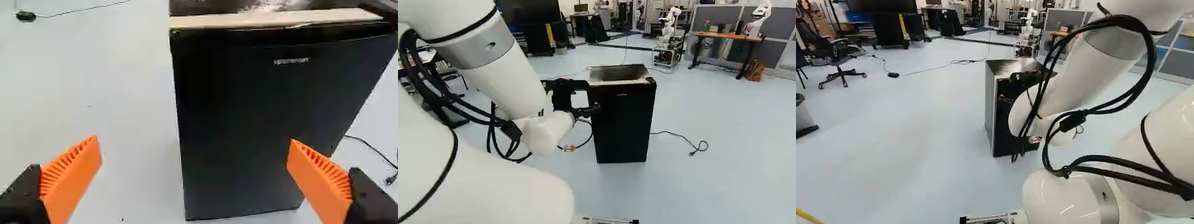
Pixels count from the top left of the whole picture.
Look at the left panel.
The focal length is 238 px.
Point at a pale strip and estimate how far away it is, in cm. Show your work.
Pixel: (275, 19)
Edge pixels: (169, 24), (372, 13)
Apparent size = √((372 − 169)² + (24 − 13)²) = 203 px
Real size ≈ 42.2 cm
Depth = focal length × real size / apparent size = 238 × 42.2 / 203 = 49.5 cm
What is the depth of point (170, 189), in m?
1.003
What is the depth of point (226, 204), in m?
0.847
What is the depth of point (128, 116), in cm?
131.9
